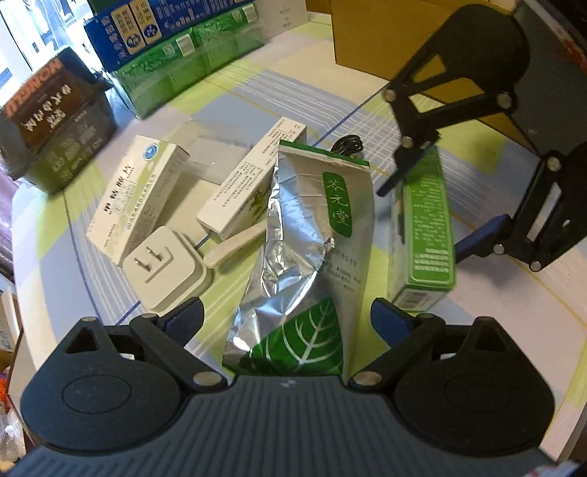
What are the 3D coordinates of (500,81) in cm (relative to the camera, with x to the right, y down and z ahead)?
(10.2, -7.4, 8.6)

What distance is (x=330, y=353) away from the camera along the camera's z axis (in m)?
0.151

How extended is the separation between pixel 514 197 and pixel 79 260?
46.6 cm

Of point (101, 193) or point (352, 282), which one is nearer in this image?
point (352, 282)

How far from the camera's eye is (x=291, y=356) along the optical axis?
14.4 centimetres

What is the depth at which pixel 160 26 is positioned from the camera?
270 mm

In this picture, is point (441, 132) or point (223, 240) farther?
point (441, 132)

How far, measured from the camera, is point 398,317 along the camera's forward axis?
105 mm

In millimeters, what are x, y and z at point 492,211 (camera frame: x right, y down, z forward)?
(189, -22, 203)

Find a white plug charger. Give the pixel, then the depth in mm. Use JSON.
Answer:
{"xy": [165, 272], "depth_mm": 191}

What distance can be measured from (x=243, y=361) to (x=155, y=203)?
158 millimetres

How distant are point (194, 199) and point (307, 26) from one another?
0.464m

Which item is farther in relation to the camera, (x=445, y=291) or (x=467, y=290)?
(x=467, y=290)

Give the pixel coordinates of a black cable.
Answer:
[347, 143]

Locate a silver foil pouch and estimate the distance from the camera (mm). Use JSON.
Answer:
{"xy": [312, 228], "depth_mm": 169}

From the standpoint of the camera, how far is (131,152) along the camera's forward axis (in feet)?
0.768

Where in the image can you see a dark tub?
(55, 121)

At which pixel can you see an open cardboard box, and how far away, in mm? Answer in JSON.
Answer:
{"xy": [374, 37], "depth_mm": 271}

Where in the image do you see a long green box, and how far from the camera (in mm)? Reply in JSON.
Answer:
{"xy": [426, 257], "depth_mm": 137}

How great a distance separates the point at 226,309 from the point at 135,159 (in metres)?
0.167

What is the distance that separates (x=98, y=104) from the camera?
0.285 meters

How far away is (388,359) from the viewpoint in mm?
67

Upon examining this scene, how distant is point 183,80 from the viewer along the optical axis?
35.1 cm
